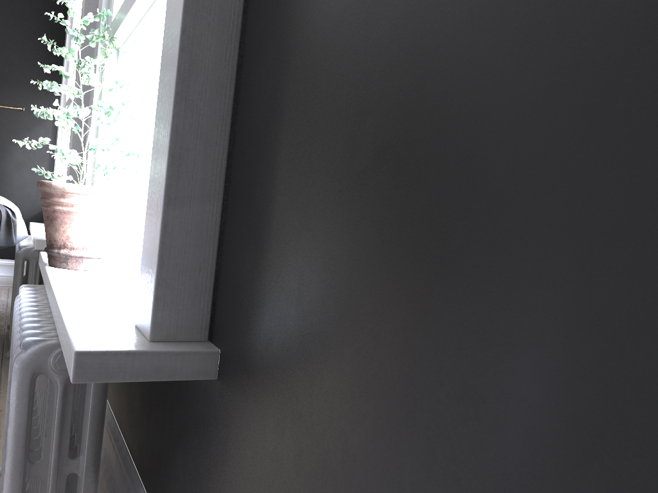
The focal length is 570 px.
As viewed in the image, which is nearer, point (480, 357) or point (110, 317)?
point (480, 357)

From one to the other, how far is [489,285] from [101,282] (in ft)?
5.81

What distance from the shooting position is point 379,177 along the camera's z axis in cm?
75

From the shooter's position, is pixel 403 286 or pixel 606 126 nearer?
pixel 606 126

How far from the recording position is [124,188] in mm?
2794

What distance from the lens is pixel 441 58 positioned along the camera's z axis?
660 millimetres

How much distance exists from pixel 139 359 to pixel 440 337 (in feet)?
2.50

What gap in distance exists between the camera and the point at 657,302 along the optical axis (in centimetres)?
42

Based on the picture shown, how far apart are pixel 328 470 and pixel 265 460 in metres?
0.23

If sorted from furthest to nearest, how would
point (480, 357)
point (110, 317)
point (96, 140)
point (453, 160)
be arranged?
point (96, 140), point (110, 317), point (453, 160), point (480, 357)

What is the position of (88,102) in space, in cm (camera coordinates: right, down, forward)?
(-155, -100, 366)

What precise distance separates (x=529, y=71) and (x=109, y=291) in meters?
1.63

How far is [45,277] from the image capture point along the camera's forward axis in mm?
2214

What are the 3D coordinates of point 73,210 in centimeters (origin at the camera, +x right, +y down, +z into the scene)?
(-100, -18, 223)

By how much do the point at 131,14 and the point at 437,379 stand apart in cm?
199

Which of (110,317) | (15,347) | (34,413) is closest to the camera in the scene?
(110,317)

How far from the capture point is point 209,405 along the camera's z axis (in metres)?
1.29

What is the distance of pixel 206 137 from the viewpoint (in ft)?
4.16

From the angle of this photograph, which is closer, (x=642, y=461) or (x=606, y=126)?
(x=642, y=461)

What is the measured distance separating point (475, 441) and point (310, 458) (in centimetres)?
36

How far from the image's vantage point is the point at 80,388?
1.77m

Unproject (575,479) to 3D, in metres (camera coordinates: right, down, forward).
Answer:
(0.20, 0.18, 0.47)

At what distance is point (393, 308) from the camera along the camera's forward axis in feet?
2.31
